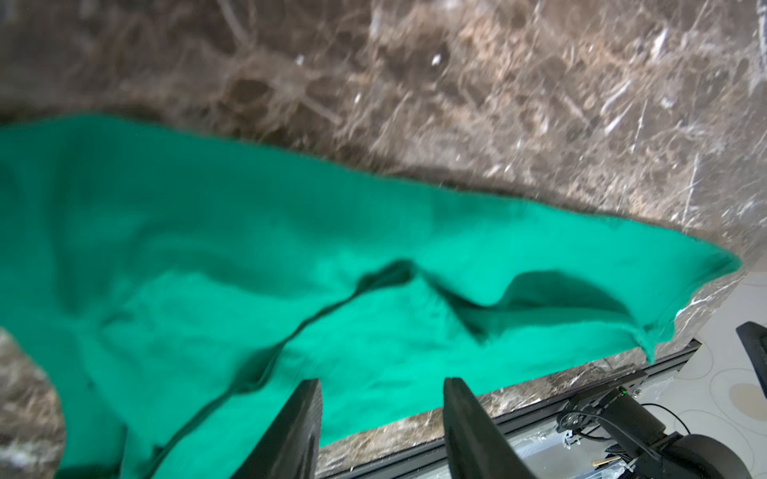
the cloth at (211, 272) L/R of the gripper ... left
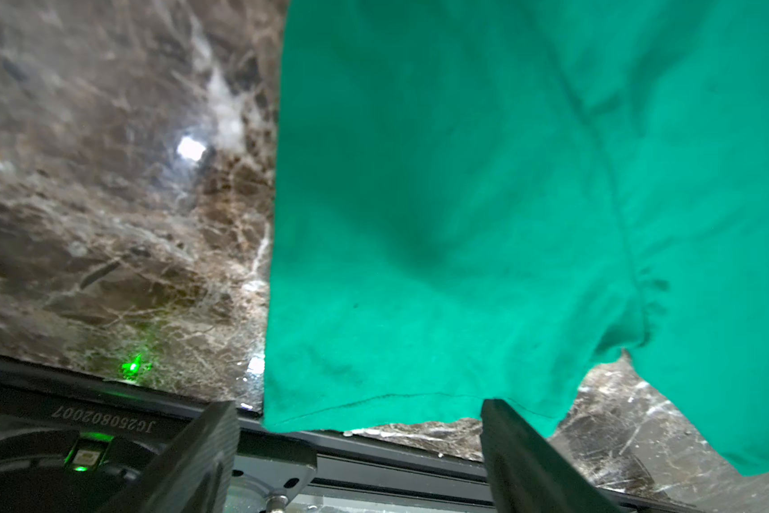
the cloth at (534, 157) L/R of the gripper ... right
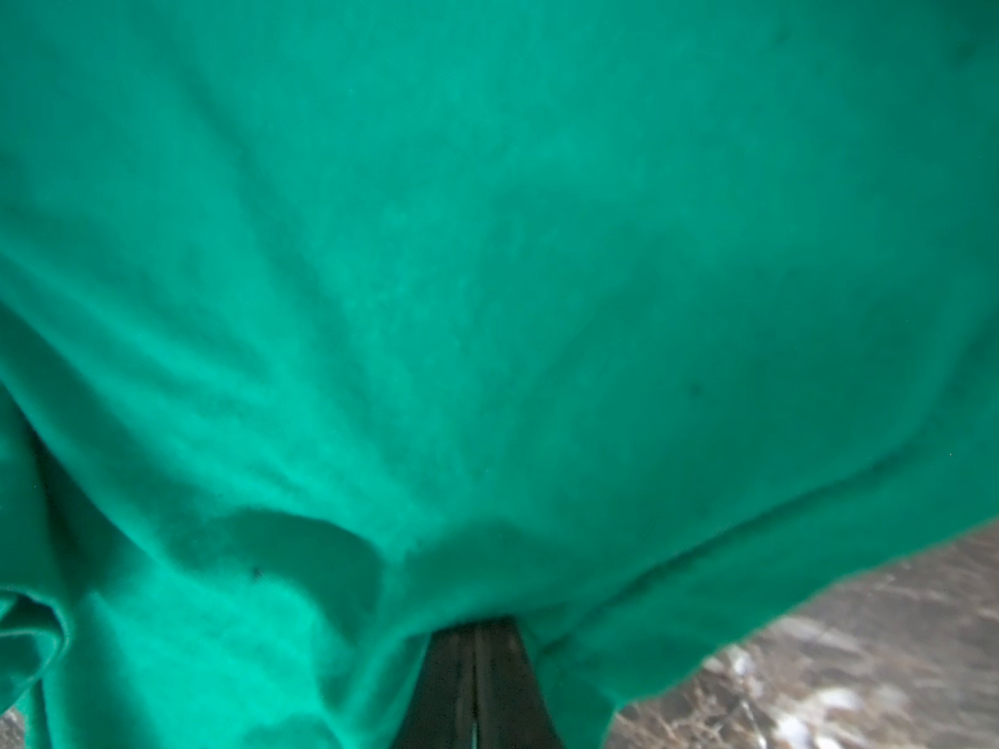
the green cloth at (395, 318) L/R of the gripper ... left
